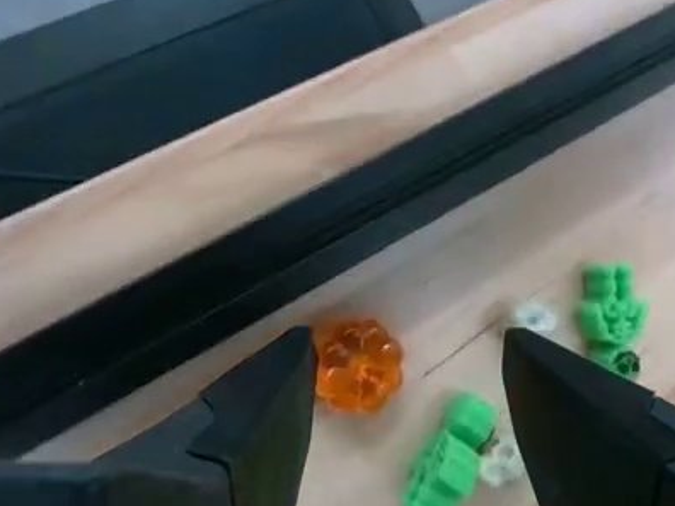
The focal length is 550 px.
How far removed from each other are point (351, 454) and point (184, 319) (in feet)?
0.182

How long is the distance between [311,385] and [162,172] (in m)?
0.059

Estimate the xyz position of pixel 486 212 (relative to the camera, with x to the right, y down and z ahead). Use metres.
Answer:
(0.042, -0.011, 0.152)

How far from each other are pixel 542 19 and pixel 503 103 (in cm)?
2.9

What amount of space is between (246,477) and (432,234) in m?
0.098

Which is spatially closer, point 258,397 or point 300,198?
point 258,397

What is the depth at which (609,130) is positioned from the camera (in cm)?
16.3

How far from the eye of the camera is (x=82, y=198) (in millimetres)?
120

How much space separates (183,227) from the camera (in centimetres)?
11.9

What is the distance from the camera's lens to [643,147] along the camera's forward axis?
0.543 feet

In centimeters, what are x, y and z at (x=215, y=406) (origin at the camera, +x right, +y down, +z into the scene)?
(-1.6, 2.0, 7.2)

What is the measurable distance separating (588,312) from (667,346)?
35 mm

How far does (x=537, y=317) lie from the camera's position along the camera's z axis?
15.0cm

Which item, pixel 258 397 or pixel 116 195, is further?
pixel 116 195

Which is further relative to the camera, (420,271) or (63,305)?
(420,271)

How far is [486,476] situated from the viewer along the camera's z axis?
5.64 inches

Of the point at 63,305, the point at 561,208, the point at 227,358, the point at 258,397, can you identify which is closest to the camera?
the point at 258,397

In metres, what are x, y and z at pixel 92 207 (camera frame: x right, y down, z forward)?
(-0.051, -0.010, 0.119)

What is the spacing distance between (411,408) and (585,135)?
0.309 feet

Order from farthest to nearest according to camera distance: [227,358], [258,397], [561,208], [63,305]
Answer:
[561,208], [227,358], [63,305], [258,397]

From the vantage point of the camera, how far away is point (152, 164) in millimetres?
122

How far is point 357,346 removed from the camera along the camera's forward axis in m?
0.136

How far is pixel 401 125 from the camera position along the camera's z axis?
0.432 ft
